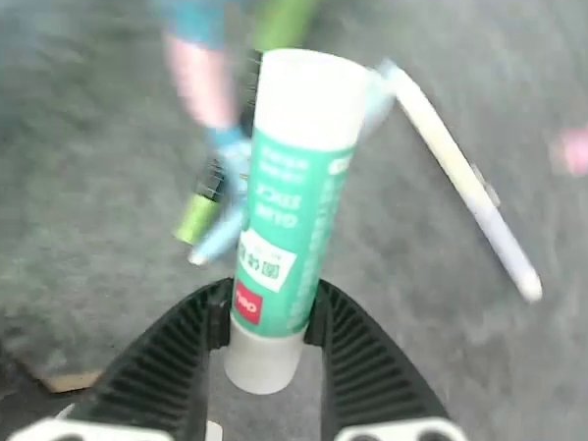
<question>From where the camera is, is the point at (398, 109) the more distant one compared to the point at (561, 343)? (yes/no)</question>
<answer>no</answer>
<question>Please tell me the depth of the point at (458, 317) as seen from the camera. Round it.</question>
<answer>26 centimetres</answer>
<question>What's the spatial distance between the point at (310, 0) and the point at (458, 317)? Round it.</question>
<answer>19 centimetres</answer>
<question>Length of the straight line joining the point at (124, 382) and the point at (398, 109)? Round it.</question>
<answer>19 centimetres</answer>
